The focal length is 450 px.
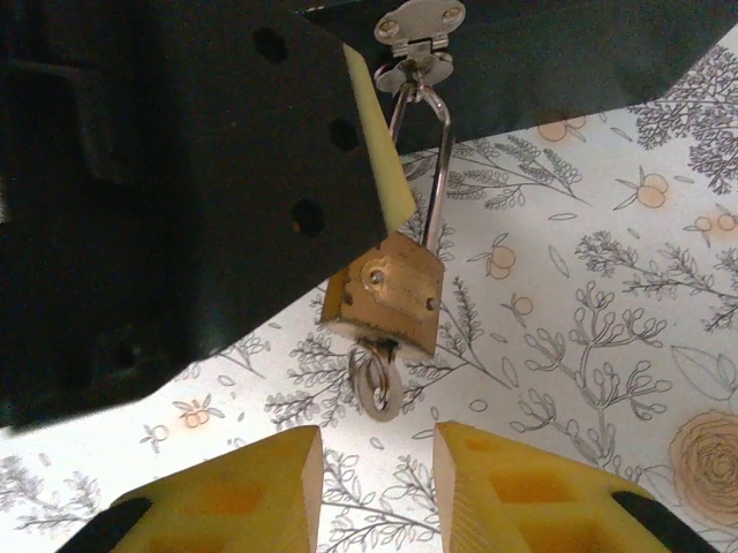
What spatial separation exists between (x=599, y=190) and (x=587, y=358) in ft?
0.224

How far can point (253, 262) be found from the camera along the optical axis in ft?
0.197

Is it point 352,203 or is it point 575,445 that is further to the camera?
point 575,445

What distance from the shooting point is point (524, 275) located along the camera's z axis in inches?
6.92

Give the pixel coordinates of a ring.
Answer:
(377, 386)

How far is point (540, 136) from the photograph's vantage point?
7.39 inches

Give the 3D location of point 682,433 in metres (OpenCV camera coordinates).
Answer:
(0.113, 0.057, 0.162)

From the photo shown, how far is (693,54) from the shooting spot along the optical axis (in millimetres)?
159

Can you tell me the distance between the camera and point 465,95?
152 millimetres

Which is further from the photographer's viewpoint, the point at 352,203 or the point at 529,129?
the point at 529,129

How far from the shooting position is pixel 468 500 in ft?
0.207

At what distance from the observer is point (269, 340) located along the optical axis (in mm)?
173

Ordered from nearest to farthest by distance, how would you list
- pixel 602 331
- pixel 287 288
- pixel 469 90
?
pixel 287 288
pixel 469 90
pixel 602 331

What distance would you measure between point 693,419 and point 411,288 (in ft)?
0.436

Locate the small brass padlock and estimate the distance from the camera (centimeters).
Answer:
[386,294], 10.0 centimeters

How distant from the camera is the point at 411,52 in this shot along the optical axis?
12.3 centimetres

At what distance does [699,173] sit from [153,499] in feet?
0.710

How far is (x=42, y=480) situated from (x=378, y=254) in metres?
0.161

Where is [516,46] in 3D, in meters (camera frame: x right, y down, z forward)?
(0.043, -0.068, 0.132)
